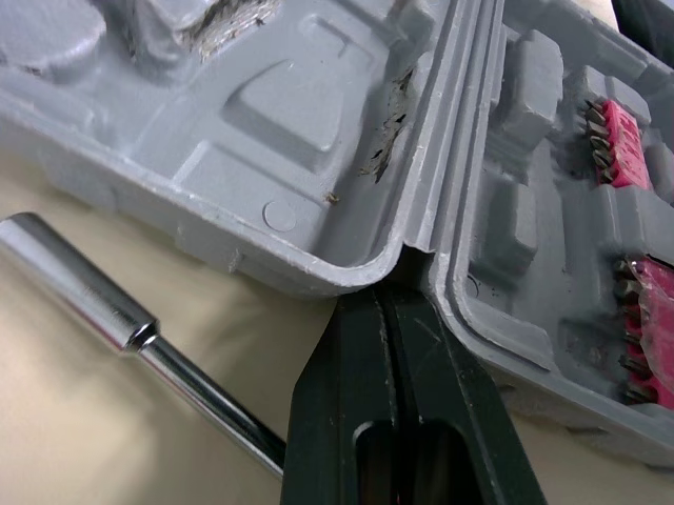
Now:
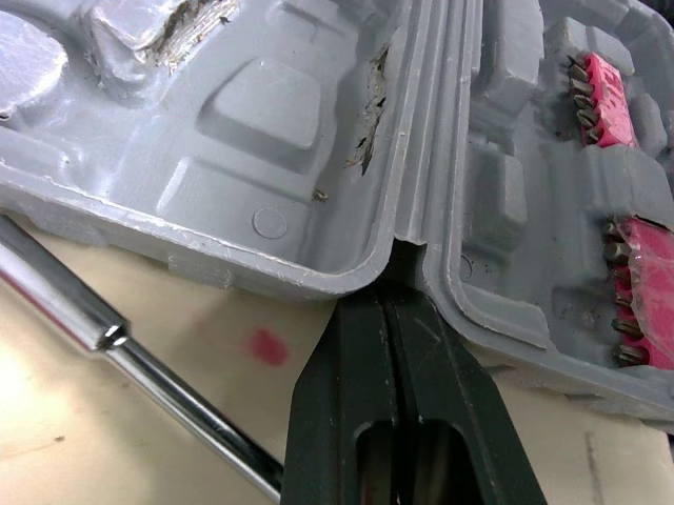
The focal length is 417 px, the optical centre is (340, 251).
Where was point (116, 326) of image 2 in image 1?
moved
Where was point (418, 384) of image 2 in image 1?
on the gripper
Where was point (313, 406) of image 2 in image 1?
on the gripper
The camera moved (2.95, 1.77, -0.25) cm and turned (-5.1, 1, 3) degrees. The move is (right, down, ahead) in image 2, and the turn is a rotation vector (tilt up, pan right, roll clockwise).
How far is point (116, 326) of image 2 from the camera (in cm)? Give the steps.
Same point in image 1: it moved, so can't triangulate
Depth ≈ 7.5 cm
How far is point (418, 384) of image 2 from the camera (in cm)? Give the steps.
Same point in image 1: it moves with the camera, so can't triangulate
Depth ≈ 6.1 cm
